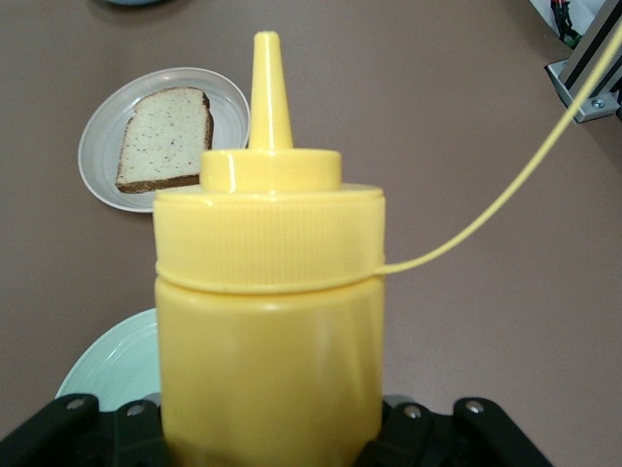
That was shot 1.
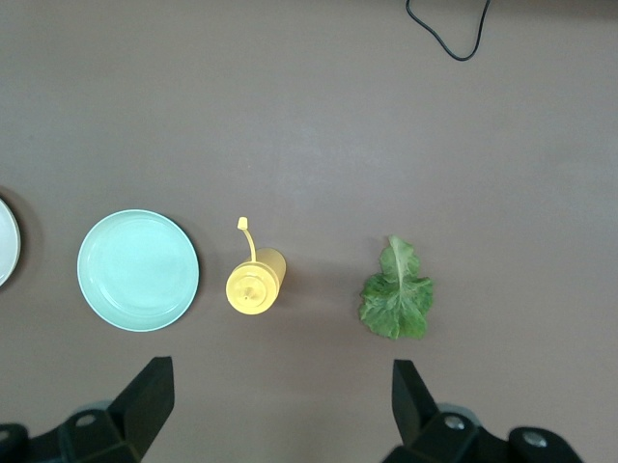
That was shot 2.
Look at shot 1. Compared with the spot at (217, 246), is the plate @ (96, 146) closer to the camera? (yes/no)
No.

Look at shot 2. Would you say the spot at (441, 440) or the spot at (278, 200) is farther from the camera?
Looks like the spot at (278, 200).

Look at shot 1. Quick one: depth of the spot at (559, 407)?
It's roughly 29cm from the lens.

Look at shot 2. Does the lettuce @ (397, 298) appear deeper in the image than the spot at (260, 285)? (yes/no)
Yes.

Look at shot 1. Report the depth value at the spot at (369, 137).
The spot at (369, 137) sits about 42cm away.

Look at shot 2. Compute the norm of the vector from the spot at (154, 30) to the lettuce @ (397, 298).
Just about 58cm.

